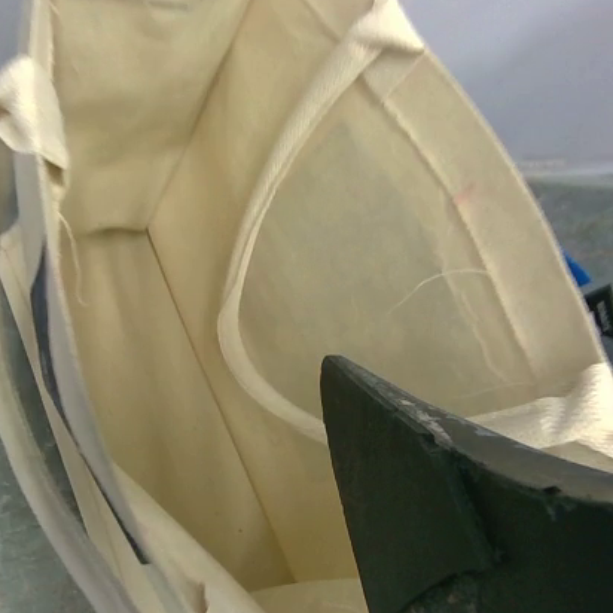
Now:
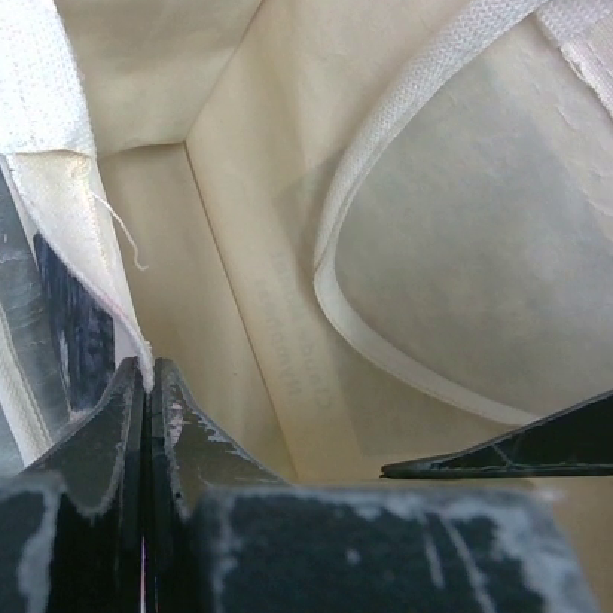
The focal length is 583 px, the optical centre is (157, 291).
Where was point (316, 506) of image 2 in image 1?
on the gripper
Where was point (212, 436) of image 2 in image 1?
on the gripper
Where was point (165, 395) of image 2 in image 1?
on the gripper
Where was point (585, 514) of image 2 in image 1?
out of view
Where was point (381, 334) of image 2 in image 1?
hidden
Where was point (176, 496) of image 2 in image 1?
on the gripper
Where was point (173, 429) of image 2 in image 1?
on the gripper
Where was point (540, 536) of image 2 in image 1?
on the gripper
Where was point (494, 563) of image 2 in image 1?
on the gripper
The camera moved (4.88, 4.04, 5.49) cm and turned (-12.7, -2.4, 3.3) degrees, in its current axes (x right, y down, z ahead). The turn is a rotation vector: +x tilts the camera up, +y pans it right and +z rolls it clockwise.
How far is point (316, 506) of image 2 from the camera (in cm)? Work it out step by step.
Match in image 1: it moves with the camera, so can't triangulate
Depth ≈ 3.3 cm
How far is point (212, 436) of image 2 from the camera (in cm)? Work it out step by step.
Match in image 1: it moves with the camera, so can't triangulate
Depth ≈ 9.5 cm
